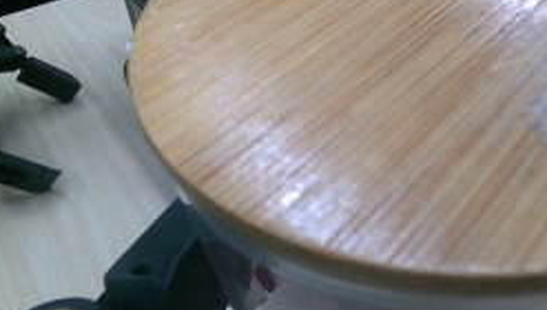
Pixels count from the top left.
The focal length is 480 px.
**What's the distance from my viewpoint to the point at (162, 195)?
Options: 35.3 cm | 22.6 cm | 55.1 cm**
35.3 cm

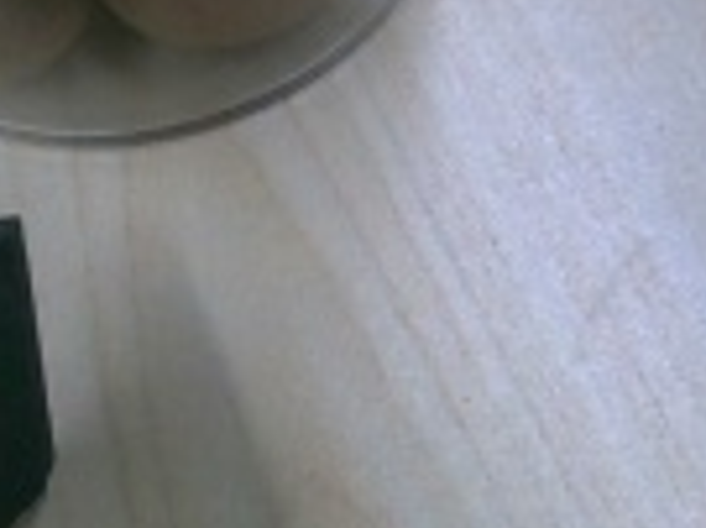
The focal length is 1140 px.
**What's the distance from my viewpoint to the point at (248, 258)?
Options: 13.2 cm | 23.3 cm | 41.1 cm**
13.2 cm

